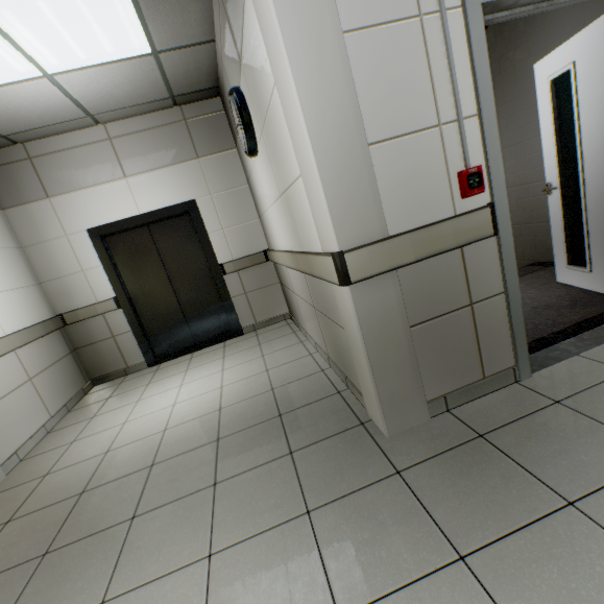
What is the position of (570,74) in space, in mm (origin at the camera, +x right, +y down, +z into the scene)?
(2184, -1847, 2749)

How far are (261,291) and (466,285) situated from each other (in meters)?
3.64

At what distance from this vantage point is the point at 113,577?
1.60 m

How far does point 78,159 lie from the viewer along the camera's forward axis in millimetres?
4476

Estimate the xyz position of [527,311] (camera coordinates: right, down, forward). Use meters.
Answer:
(2.09, 0.09, 3.06)

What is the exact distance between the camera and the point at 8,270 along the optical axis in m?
4.06

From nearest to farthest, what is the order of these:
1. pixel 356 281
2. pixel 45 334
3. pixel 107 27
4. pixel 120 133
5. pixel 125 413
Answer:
pixel 356 281
pixel 107 27
pixel 125 413
pixel 45 334
pixel 120 133

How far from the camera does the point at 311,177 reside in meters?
1.74

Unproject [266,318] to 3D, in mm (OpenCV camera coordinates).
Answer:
(-560, 271, 5307)

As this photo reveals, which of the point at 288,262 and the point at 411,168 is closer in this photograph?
the point at 411,168

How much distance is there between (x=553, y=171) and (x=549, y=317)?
4.71ft

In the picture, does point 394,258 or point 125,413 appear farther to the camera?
point 125,413

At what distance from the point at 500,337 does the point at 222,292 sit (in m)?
3.89

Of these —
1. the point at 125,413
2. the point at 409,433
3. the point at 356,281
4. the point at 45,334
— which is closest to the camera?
the point at 356,281

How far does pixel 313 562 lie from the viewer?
4.50 feet

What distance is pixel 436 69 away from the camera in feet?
5.64

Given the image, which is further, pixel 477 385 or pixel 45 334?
pixel 45 334

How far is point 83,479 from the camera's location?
255 cm

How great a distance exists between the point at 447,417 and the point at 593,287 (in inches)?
88.1

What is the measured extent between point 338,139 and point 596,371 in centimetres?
204

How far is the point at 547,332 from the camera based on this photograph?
2.60 metres

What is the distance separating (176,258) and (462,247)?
13.7 ft

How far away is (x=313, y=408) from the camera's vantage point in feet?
8.36
